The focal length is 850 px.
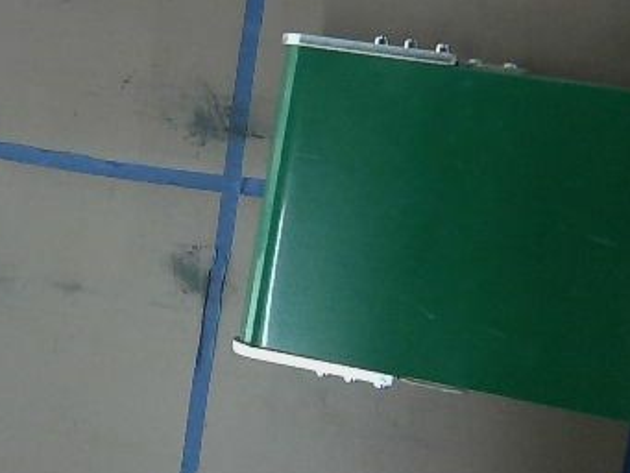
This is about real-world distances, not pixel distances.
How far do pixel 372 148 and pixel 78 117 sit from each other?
0.624 ft

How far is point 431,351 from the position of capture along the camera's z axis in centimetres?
41.9

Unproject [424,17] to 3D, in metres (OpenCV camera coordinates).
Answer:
(0.059, -0.119, 0.475)

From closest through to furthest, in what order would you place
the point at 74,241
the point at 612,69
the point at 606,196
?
the point at 606,196
the point at 612,69
the point at 74,241

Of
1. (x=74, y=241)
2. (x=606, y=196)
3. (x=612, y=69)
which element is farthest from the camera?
(x=74, y=241)

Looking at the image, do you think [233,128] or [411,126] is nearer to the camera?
[411,126]

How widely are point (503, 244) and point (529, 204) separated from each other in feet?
0.073

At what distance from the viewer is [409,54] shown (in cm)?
40.6

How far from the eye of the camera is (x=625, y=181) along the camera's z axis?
0.406m

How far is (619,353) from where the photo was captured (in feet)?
1.352

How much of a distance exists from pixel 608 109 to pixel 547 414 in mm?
177

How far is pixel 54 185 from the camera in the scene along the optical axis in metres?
0.504

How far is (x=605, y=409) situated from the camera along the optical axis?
41.5 cm

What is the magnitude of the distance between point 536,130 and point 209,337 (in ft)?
0.717

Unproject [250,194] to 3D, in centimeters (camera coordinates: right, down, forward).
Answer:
(-3.7, -2.4, 49.3)

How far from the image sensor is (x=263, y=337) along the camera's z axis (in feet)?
1.397

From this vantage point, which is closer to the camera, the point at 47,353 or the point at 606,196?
the point at 606,196

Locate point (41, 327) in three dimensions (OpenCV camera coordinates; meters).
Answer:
(-0.168, 0.057, 0.513)

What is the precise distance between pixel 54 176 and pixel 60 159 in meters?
0.011

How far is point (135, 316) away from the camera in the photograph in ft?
1.662

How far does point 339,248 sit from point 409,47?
0.331ft

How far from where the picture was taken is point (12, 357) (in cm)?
51.7

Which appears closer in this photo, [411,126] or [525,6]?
[411,126]
